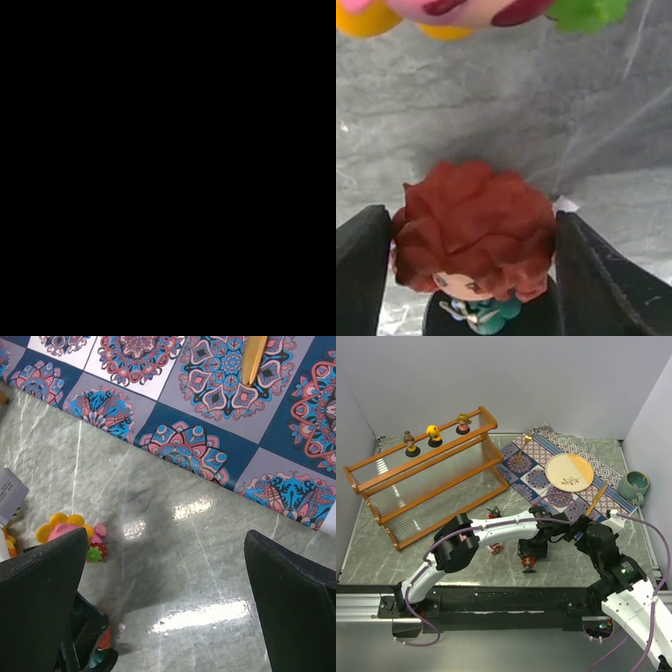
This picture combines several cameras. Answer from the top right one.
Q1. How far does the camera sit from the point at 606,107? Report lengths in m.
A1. ~0.148 meters

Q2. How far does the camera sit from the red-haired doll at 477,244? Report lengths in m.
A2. ~0.135 meters

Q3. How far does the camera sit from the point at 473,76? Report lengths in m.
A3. ~0.145 meters

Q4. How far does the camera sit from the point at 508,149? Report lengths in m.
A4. ~0.160 meters

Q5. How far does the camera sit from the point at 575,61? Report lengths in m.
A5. ~0.140 meters

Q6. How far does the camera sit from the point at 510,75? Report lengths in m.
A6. ~0.144 meters

